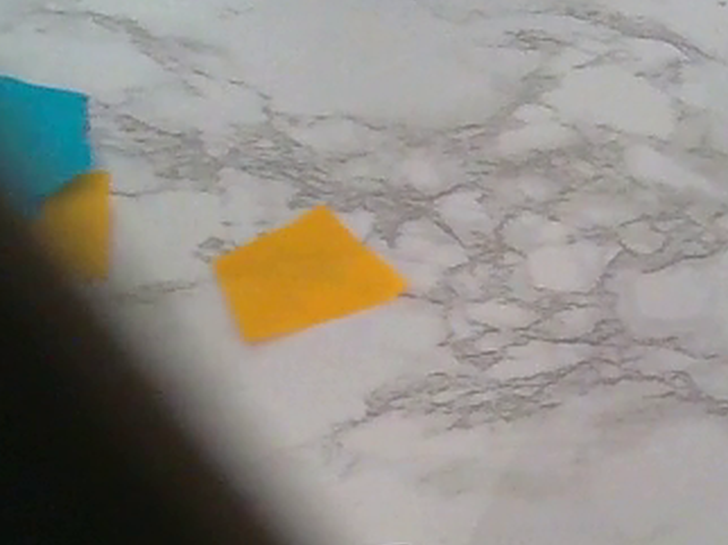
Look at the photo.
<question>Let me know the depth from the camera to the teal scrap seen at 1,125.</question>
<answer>37.2 cm</answer>
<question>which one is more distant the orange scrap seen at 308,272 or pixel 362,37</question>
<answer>pixel 362,37</answer>
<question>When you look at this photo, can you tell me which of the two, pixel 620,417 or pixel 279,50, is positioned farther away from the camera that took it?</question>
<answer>pixel 279,50</answer>
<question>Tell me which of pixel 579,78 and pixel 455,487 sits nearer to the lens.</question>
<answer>pixel 455,487</answer>
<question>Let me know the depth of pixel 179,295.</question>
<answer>32.8 cm</answer>
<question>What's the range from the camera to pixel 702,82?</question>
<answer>40.8 cm</answer>
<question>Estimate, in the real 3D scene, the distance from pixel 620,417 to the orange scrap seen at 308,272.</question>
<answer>12.5 cm</answer>
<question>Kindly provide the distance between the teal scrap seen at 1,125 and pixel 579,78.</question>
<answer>24.3 cm</answer>
